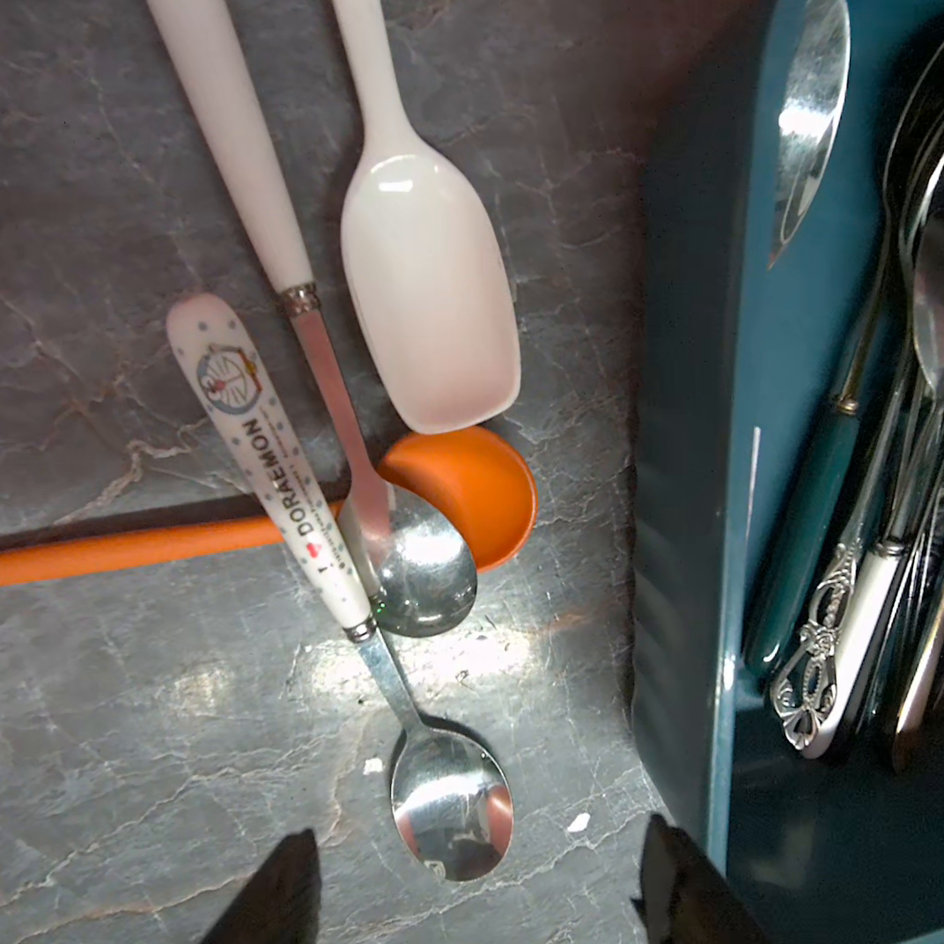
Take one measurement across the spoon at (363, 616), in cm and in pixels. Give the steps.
Actual size ≈ 17.4 cm
Edges: (212, 295), (484, 873)
Size in the image = √((484 - 212)² + (873 - 295)²) = 639 px
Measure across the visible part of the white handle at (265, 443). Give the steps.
Actual size ≈ 8.2 cm
Edges: (185, 299), (365, 622)
Size in the image = √((365 - 185)² + (622 - 299)²) = 370 px
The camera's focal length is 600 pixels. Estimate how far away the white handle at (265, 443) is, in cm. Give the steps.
Depth = focal length · actual size / size in the image = 600 · 8.2 / 370 = 13.3 cm
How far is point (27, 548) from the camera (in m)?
0.15
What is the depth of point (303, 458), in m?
0.14
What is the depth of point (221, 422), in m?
0.13
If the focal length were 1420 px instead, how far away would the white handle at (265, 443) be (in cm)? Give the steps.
Depth = focal length · actual size / size in the image = 1420 · 8.2 / 370 = 31.5 cm
